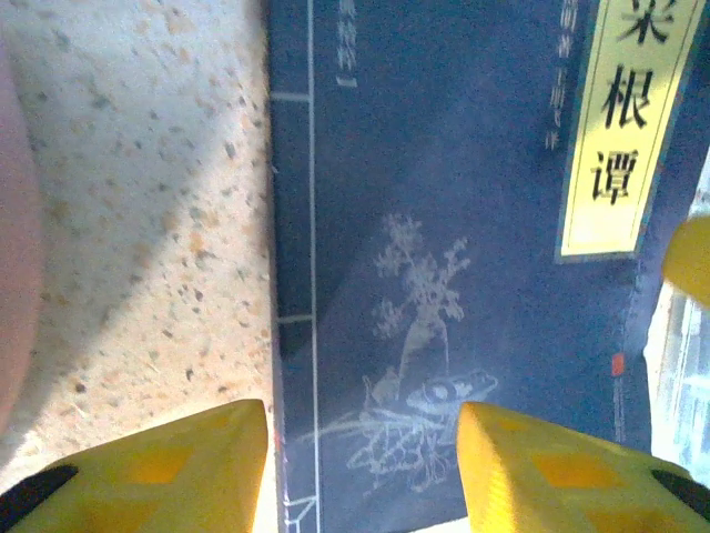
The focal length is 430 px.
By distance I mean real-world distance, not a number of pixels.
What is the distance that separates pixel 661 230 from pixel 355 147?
110 mm

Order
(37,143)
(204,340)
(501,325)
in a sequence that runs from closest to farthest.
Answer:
(37,143), (204,340), (501,325)

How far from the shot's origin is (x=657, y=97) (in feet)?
0.408

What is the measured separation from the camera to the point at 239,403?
8.6cm

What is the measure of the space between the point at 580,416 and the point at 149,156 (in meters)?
0.153

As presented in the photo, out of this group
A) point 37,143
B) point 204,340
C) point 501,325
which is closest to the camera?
point 37,143

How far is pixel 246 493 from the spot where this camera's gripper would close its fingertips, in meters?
0.026

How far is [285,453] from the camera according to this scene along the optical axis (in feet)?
0.363

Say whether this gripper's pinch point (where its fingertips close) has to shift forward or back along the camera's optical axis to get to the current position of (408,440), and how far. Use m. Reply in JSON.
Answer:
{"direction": "forward", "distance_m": 0.031}

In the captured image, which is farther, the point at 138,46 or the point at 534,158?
the point at 534,158

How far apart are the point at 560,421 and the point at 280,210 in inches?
4.61

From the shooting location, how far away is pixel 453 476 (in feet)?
0.439

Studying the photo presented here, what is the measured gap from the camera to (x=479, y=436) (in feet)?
0.252

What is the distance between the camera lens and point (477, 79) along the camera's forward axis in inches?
4.23

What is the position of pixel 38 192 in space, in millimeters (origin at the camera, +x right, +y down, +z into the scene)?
(-61, -14, 82)

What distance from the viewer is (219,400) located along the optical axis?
4.14 inches

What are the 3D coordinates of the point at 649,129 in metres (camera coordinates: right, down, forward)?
(0.088, -0.041, 0.127)

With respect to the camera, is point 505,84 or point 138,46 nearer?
point 138,46

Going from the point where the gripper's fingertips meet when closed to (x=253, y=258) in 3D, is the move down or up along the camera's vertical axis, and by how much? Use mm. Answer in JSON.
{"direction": "up", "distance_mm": 36}

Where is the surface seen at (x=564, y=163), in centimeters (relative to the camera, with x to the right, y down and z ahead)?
(6.0, -2.9, 12.2)

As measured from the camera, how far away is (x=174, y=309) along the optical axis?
0.097 meters

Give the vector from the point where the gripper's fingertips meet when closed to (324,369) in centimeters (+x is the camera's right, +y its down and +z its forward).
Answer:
(-0.9, -0.8, 1.6)

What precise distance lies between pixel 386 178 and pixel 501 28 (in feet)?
0.156

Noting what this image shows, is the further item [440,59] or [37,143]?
[440,59]

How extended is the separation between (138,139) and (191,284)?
0.033 metres

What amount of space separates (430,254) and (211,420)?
6.6 centimetres

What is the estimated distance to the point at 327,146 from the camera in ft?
0.321
